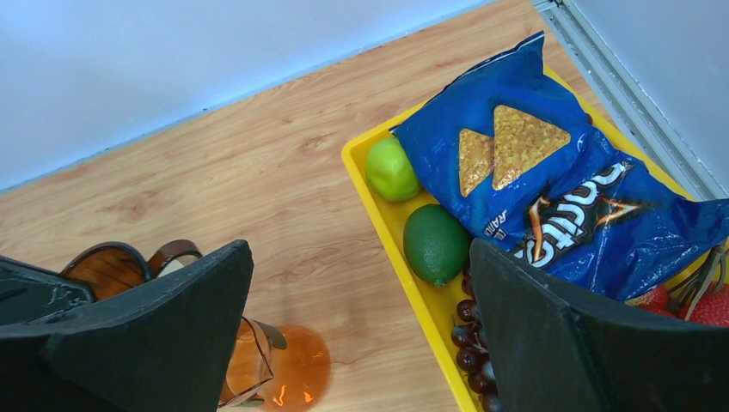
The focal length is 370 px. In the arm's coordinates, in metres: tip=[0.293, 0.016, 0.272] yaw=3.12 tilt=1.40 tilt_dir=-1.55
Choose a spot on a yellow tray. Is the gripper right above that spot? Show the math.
Yellow tray: pixel (431, 308)
Going straight down, the gripper lands at: (426, 335)
Gap right in the picture ≈ 0.003 m
Gap up in the picture ≈ 0.028 m
Picture right, in the arm's axes = (cos(yaw), sin(yaw)) = (cos(3.12), sin(3.12)) = (-1.000, 0.022)
Picture up, in the arm's axes = (-sin(yaw), cos(yaw)) = (-0.022, -1.000)
Move = gap right × picture right + gap up × picture up = 0.003 × (-1.000, 0.022) + 0.028 × (-0.022, -1.000) = (-0.004, -0.028) m
Target = tip + move = (0.293, 0.016) + (-0.004, -0.028) = (0.289, -0.012) m
Distance to move = √((-0.004)² + (-0.028)²) = 0.028 m
Lined up (within 0.02 m)? 0.028 ≥ 0.02, so no
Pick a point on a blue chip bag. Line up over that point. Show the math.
Blue chip bag: pixel (585, 218)
Going straight down, the gripper lands at: (426, 335)
Gap right in the picture ≈ 0.135 m
Gap up in the picture ≈ 0.069 m
Picture right, in the arm's axes = (cos(yaw), sin(yaw)) = (cos(3.12), sin(3.12)) = (-1.000, 0.022)
Picture up, in the arm's axes = (-sin(yaw), cos(yaw)) = (-0.022, -1.000)
Move = gap right × picture right + gap up × picture up = 0.135 × (-1.000, 0.022) + 0.069 × (-0.022, -1.000) = (-0.137, -0.066) m
Target = tip + move = (0.293, 0.016) + (-0.137, -0.066) = (0.156, -0.050) m
Distance to move = √((-0.137)² + (-0.066)²) = 0.152 m
Lined up to begin with (within 0.02 m)? 0.152 ≥ 0.02, so no
